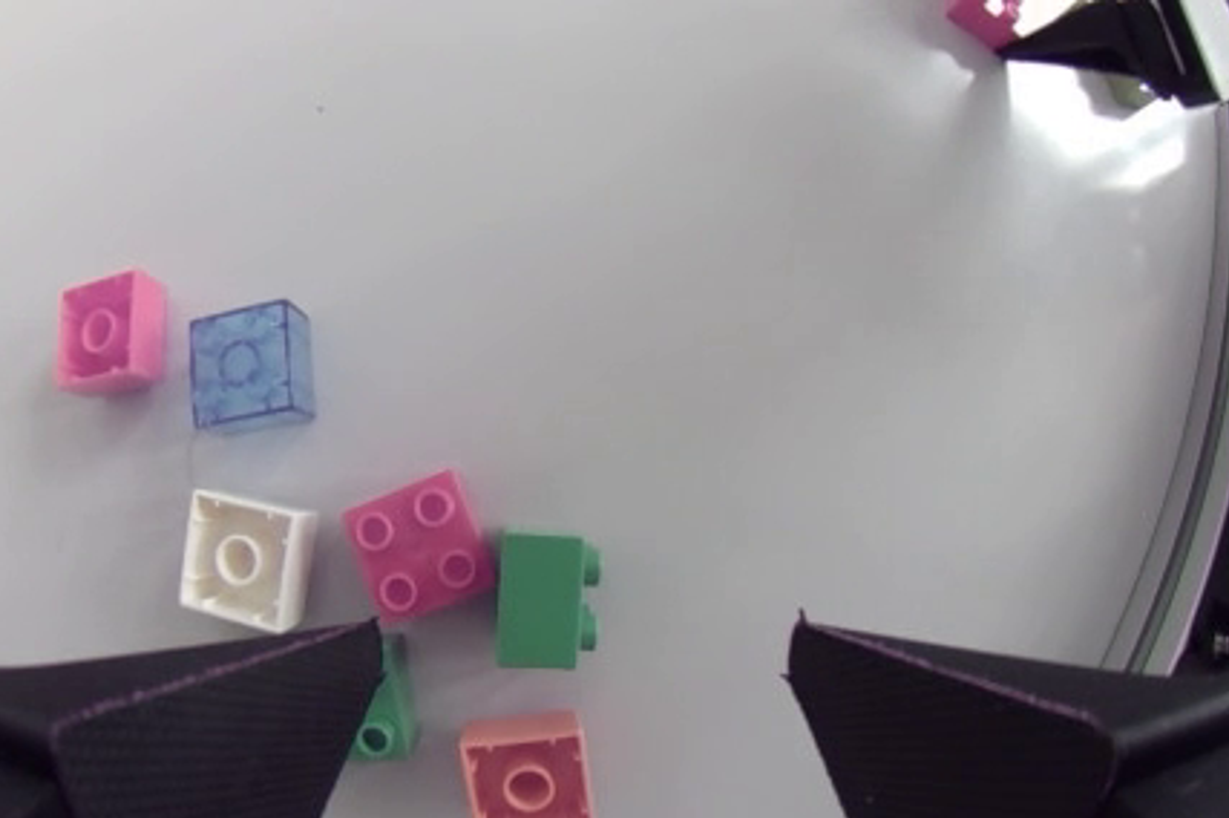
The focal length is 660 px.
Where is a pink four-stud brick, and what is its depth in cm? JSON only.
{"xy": [418, 548], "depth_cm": 15.6}
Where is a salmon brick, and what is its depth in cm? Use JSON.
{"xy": [525, 779], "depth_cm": 15.6}
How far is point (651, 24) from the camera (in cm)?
19.1
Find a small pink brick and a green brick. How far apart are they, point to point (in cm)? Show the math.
Small pink brick: pixel (113, 329), depth ≈ 15.0 cm
Green brick: pixel (542, 600), depth ≈ 14.6 cm
Offset across the image ≈ 14.3 cm
Depth offset = 15.0 − 14.6 = 0.4 cm
Straight-line distance = √(offset across the image² + depth offset²) = √(14.3² + 0.4²) = 14.3 cm
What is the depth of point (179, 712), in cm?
5.5
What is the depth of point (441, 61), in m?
0.185
